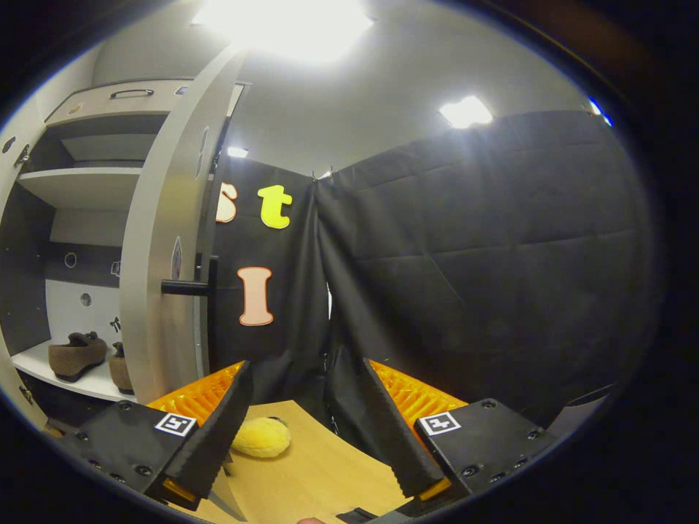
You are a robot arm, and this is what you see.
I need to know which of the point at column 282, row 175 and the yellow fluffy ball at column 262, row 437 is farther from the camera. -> the point at column 282, row 175
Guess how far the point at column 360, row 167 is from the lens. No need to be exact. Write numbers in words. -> one thousand one hundred seventy millimetres
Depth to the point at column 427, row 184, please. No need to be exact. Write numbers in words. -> nine hundred five millimetres
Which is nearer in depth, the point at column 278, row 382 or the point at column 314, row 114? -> the point at column 278, row 382
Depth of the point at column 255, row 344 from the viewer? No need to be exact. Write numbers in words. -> one thousand thirteen millimetres
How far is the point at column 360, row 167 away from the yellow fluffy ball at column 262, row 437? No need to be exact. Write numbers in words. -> one thousand three hundred sixty-five millimetres
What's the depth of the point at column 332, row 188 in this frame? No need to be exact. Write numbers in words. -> one thousand two hundred seventy-seven millimetres
